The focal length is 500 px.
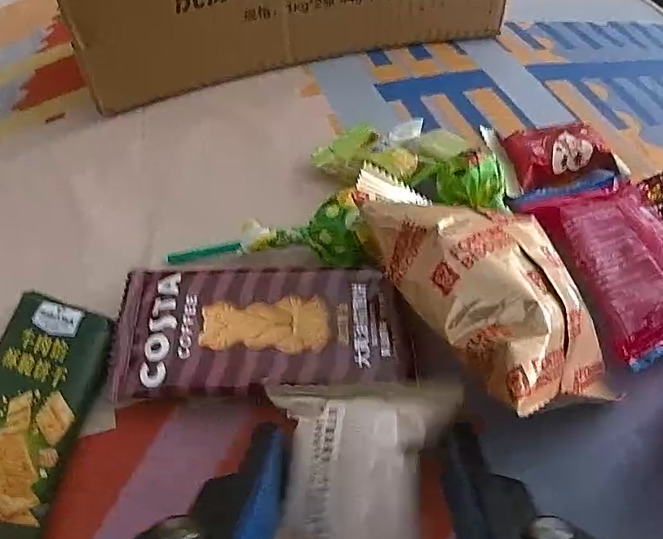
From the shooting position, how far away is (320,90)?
0.235 metres

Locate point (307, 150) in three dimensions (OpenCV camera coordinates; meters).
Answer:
(-0.010, -0.050, 0.207)

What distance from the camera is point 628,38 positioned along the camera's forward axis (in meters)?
0.278

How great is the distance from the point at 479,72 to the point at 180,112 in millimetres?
154

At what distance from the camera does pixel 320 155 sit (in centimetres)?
19.1

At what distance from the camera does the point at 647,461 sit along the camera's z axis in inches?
4.71

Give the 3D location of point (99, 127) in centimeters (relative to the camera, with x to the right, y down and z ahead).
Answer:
(-12.0, -7.5, 23.4)

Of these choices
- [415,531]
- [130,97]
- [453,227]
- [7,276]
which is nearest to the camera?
[415,531]

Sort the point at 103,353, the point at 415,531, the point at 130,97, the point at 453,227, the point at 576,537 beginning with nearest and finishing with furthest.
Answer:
the point at 576,537 < the point at 415,531 < the point at 453,227 < the point at 103,353 < the point at 130,97

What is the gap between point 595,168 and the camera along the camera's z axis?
0.598 ft

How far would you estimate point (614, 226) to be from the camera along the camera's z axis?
0.153 m

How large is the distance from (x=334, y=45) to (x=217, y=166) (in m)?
0.097

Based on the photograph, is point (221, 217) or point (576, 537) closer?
point (576, 537)

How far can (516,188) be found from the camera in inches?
6.85

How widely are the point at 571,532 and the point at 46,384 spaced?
0.148 meters

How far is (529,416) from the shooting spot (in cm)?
13.3

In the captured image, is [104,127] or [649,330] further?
[104,127]

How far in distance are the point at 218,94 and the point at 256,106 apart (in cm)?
2.5

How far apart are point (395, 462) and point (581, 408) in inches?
2.66

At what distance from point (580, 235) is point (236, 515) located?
0.445 ft

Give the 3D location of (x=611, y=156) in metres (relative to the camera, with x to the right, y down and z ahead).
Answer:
(0.113, -0.049, 0.178)

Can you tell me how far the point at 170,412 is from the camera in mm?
141
